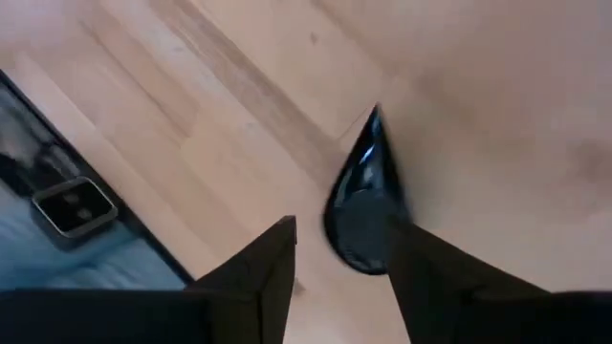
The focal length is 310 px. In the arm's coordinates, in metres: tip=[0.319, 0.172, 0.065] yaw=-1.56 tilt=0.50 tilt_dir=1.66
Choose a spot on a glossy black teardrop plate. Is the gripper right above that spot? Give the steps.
Glossy black teardrop plate: at (362, 204)
Spot straight below the gripper: (378, 175)
Gap right in the image ≈ -0.007 m
Gap up in the image ≈ -0.017 m
Image right, in the arm's axes = (cos(yaw), sin(yaw)) = (cos(-1.56), sin(-1.56)) = (0.011, -1.000)
Image up, in the arm's axes = (-sin(yaw), cos(yaw)) = (1.000, 0.011)
Move = gap right · image right + gap up · image up = -0.007 · (0.011, -1.000) + (-0.017) · (1.000, 0.011) = (-0.017, 0.007) m
Goal = tip + move = (0.319, 0.172) + (-0.017, 0.007) = (0.302, 0.179) m
Length of the move = √((-0.017)² + 0.007²) = 0.018 m
Lined up (within 0.02 m)? 0.018 < 0.02, so yes
